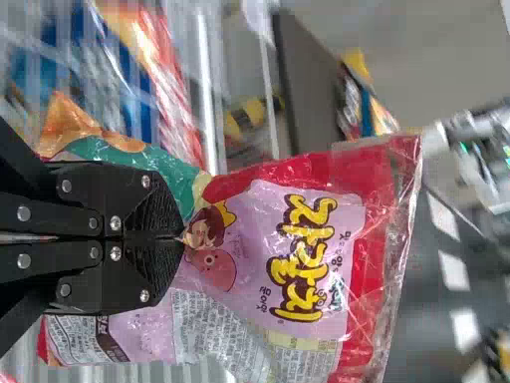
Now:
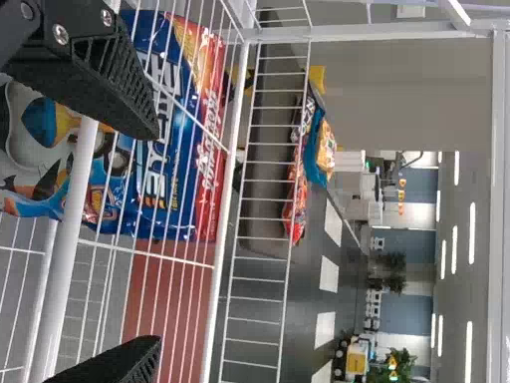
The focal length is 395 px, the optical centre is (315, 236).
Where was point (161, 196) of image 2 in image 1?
hidden
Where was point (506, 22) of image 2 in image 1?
out of view
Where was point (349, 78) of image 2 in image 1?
[390, 50]
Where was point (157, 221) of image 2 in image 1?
hidden
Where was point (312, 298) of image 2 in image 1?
[441, 300]
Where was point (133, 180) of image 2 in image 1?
hidden
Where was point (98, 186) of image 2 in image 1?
hidden
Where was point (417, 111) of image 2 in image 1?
[480, 55]
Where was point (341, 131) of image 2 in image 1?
[405, 110]
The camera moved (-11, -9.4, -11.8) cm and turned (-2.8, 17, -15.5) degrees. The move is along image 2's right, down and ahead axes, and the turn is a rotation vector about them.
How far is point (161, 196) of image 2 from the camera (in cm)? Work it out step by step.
Same point in image 1: hidden, so can't triangulate
Estimated depth ≈ 47.2 cm
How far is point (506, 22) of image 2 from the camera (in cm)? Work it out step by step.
Same point in image 1: out of view, so can't triangulate
Estimated depth ≈ 50.3 cm
